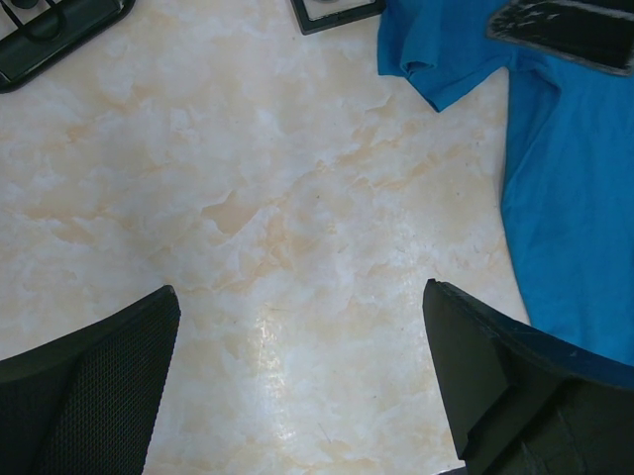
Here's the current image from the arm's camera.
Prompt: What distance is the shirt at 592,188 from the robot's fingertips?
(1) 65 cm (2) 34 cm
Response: 2

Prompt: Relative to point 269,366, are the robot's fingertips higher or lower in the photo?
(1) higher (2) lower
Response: 1

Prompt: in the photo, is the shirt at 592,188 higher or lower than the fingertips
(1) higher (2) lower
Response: 1

